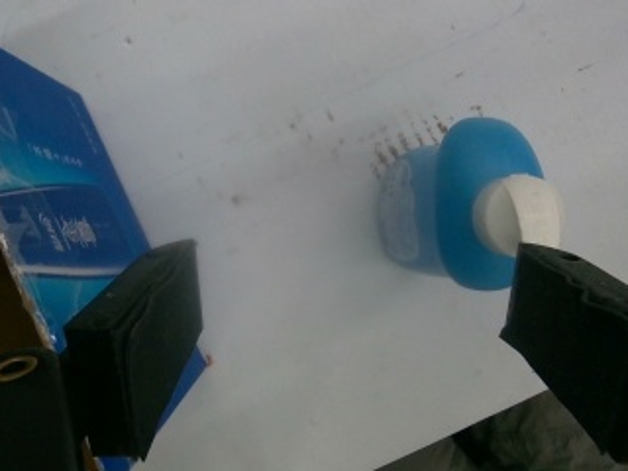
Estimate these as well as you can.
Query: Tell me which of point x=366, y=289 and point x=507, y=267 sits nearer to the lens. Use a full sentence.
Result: Comparing point x=366, y=289 with point x=507, y=267, the nearer to the camera is point x=507, y=267.
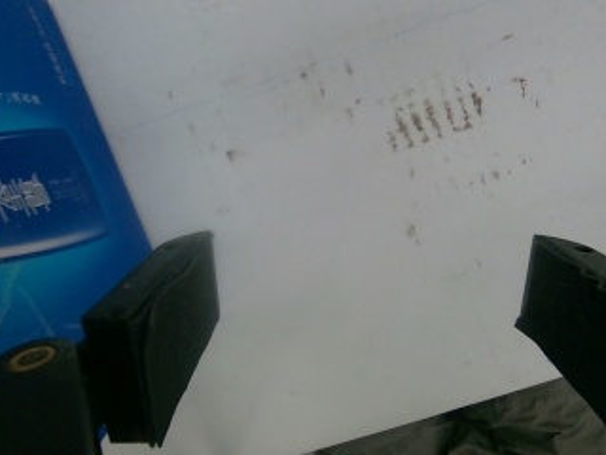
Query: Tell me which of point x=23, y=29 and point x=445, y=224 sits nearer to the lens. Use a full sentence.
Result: Comparing point x=23, y=29 with point x=445, y=224, the nearer to the camera is point x=23, y=29.
